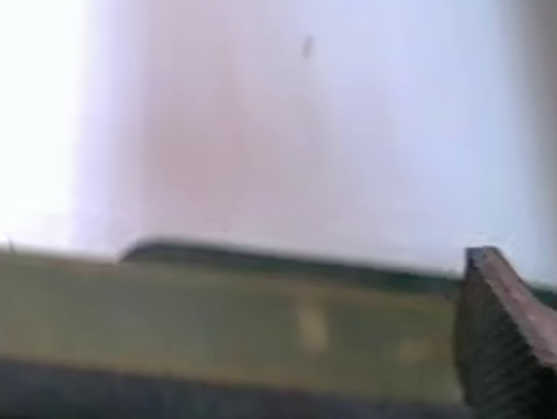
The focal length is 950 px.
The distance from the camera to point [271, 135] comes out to 42.0 cm.
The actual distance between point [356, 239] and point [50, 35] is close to 16.2 cm.
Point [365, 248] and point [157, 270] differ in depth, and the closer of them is point [157, 270].
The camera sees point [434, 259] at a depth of 40.6 cm.
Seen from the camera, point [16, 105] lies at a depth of 39.3 cm.
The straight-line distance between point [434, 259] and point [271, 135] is 8.7 cm.
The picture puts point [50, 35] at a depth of 41.5 cm.
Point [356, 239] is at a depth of 40.1 cm.
